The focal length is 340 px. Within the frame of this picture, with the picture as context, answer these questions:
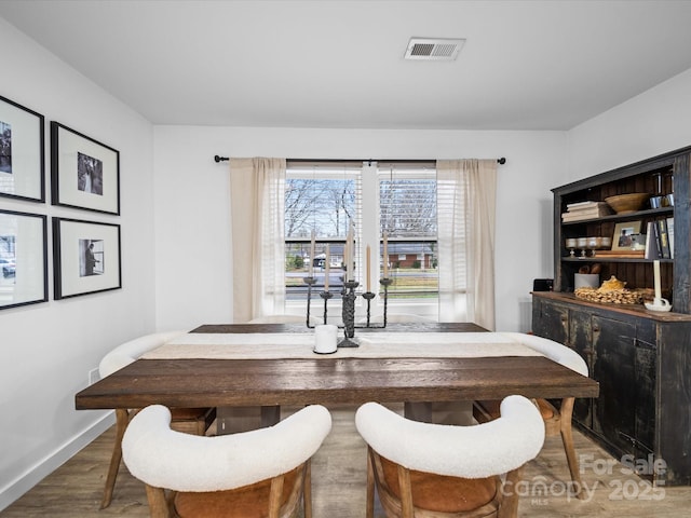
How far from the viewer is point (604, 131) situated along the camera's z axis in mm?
2908

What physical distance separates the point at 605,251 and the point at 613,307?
57 cm

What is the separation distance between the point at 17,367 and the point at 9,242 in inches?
26.9

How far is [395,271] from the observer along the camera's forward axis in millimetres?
3381

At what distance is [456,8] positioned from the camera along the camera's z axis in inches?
65.7

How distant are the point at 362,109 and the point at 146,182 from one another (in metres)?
2.04

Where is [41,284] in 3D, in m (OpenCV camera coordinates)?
(-1.78, 0.15, 1.99)

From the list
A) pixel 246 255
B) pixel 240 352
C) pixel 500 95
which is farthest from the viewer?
pixel 246 255

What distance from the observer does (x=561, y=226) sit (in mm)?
2916

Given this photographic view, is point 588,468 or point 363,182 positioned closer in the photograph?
point 588,468

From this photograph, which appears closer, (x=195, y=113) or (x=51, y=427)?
(x=51, y=427)

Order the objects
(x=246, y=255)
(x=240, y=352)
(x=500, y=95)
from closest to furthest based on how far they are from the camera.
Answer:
(x=240, y=352) < (x=500, y=95) < (x=246, y=255)

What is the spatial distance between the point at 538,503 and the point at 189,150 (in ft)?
12.1

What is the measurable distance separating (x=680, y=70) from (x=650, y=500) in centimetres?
264

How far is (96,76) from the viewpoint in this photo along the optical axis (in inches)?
91.7

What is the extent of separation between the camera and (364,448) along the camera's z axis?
2277 millimetres

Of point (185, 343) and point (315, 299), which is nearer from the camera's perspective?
point (185, 343)

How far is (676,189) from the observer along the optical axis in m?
1.95

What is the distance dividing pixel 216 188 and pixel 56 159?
1267 mm

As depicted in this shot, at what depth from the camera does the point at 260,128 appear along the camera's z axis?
10.6 feet

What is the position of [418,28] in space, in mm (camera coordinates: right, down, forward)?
(392, -1239, 1828)

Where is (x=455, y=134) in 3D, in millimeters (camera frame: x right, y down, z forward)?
(1066, -1213, 3309)

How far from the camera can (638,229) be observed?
248cm
